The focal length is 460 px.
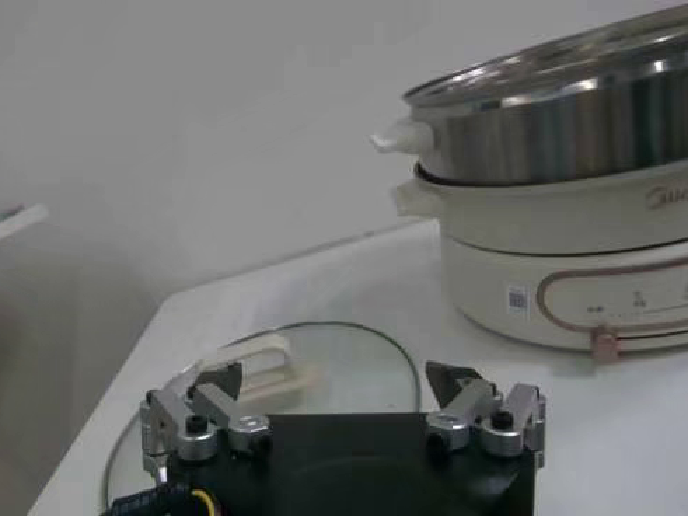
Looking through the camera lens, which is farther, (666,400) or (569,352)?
(569,352)

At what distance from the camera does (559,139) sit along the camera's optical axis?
0.308 metres

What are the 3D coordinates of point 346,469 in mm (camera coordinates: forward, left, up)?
(145, -1, -67)

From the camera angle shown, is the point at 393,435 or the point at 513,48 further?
the point at 513,48

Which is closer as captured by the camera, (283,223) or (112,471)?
(112,471)

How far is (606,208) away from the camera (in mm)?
315

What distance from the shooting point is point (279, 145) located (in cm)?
70.4

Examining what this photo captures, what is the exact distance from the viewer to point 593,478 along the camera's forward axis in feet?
0.910

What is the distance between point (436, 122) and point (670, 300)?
20.8 cm

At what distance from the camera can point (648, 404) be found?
316 mm

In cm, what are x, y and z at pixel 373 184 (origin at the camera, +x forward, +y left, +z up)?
(73.7, -4.5, 11.6)

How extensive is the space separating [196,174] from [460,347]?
487 millimetres

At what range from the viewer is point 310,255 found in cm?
74.8

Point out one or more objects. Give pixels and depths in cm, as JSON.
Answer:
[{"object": "steamer wall", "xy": [587, 119], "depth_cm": 29.5}, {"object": "cover", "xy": [349, 351], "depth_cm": 46.3}]

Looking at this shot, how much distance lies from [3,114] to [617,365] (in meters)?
0.830

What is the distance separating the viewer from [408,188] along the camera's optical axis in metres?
0.446

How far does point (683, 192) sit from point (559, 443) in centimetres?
17.7

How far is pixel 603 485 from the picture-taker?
27.2 cm
